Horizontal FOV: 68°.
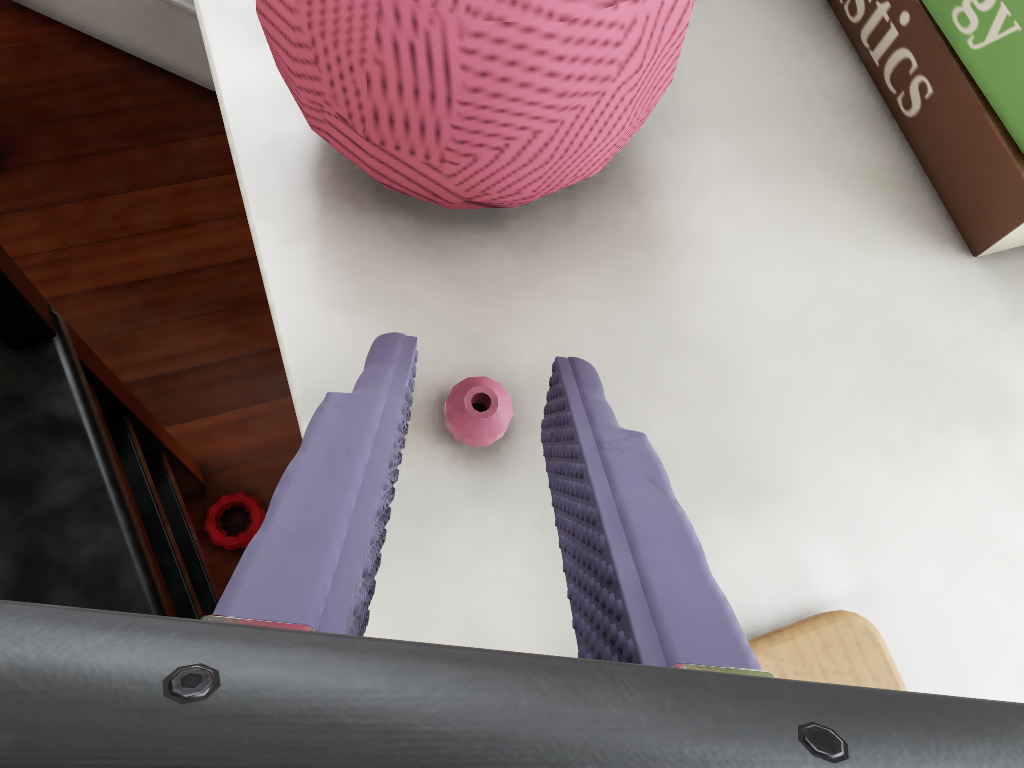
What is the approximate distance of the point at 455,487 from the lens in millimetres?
226

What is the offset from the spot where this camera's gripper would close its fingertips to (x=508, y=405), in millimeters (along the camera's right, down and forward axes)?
(7, 6, 15)

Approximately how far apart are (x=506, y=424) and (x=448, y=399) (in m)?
0.02

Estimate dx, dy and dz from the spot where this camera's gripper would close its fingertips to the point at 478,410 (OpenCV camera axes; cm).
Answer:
(-0.2, 0.7, 1.9)

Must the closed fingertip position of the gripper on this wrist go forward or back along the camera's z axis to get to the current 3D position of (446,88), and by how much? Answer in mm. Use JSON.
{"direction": "back", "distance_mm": 30}

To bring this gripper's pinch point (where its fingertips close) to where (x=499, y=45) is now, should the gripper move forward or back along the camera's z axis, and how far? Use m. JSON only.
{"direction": "back", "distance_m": 0.036}

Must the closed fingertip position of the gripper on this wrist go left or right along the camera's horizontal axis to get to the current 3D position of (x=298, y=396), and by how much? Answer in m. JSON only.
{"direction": "left", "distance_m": 0.055}

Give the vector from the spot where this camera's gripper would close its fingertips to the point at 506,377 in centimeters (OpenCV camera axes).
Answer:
(0.7, -0.3, 3.3)

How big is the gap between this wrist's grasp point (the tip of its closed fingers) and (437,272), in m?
0.06

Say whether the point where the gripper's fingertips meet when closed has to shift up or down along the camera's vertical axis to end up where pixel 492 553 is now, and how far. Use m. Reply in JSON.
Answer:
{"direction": "down", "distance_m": 0.048}

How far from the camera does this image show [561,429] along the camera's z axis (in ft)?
0.59

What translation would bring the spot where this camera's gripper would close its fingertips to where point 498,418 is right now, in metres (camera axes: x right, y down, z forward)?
(0.005, 0.009, 0.011)

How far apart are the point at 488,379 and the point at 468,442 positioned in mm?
19

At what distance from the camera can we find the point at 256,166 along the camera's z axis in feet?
0.84

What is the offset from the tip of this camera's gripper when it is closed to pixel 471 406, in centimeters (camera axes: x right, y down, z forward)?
(-0.3, 0.6, 1.0)

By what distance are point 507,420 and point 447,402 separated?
0.060 ft

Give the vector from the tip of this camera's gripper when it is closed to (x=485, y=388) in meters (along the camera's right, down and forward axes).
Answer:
(0.001, 0.001, 0.012)

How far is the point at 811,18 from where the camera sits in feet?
1.04

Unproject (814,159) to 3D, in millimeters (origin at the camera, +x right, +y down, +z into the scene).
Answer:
(114, -85, 289)

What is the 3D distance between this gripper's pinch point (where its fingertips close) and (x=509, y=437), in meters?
0.03
